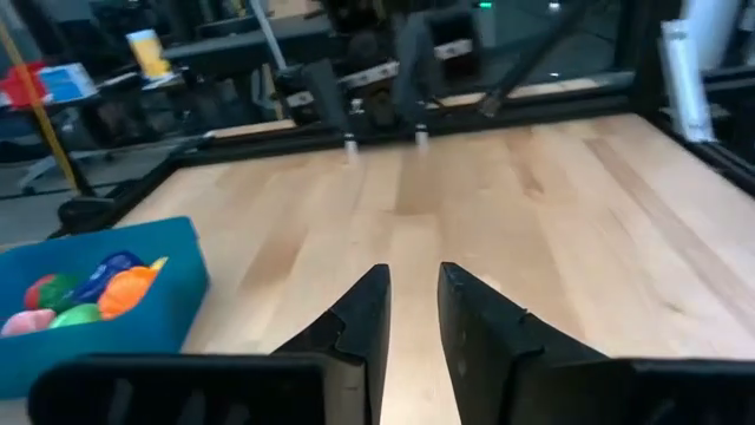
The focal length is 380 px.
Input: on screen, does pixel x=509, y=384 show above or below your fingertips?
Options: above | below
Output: below
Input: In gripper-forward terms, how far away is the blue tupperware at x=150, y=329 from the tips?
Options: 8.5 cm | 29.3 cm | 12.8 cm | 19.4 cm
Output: 12.8 cm
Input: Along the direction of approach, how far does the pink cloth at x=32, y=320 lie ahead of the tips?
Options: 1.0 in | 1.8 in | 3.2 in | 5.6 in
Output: 5.6 in
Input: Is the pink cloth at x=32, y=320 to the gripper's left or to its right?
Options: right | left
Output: left
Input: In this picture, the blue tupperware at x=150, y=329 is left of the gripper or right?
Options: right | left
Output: left
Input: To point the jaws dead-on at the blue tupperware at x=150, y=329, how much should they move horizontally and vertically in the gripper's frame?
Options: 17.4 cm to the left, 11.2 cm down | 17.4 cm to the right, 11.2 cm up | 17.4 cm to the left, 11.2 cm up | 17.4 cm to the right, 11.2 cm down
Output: 17.4 cm to the left, 11.2 cm down
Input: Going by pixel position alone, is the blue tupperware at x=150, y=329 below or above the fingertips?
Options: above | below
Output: below
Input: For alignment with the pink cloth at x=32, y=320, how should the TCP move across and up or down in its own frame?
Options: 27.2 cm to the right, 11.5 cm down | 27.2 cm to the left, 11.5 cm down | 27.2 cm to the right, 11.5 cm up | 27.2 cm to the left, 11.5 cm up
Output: 27.2 cm to the left, 11.5 cm down
